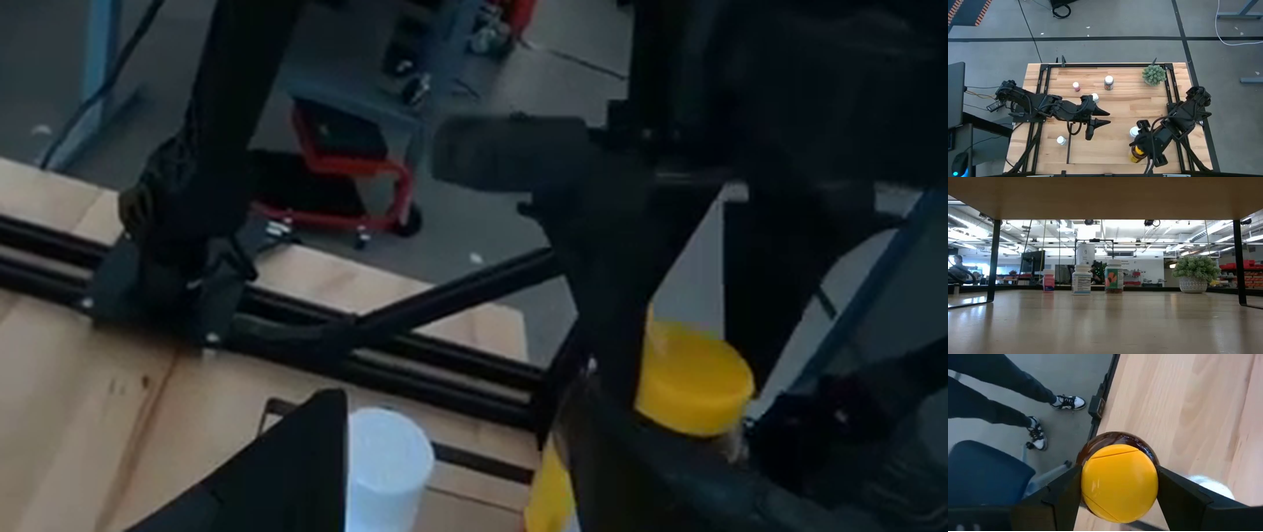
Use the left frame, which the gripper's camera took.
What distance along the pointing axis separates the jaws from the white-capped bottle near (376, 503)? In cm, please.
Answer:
approx. 15.4 cm
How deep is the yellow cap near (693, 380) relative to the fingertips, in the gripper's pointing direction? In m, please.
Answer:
approx. 0.137 m
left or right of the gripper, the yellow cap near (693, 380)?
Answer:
right
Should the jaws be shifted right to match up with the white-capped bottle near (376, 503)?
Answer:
no
